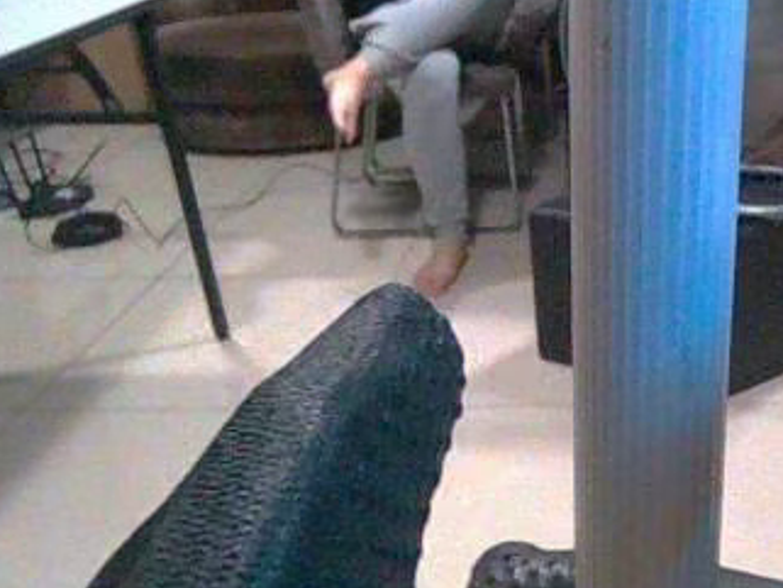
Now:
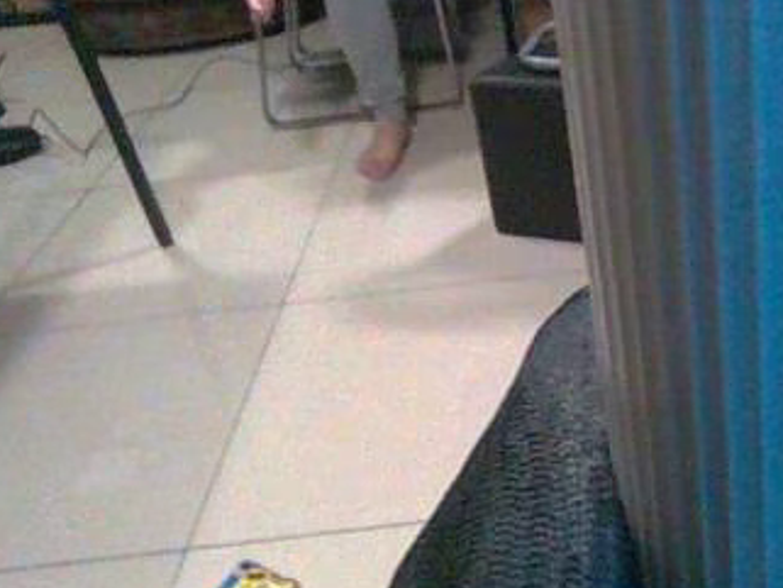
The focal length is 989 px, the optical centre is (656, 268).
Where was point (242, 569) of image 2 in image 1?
out of view
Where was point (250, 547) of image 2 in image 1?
out of view
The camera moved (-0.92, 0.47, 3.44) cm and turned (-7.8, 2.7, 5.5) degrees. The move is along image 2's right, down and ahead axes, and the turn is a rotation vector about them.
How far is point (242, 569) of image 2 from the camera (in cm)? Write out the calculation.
Match in image 1: out of view, so can't triangulate
Depth by eye ~ 119.8 cm
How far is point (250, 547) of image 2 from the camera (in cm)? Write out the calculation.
Match in image 1: out of view, so can't triangulate
Depth by eye ~ 123.6 cm
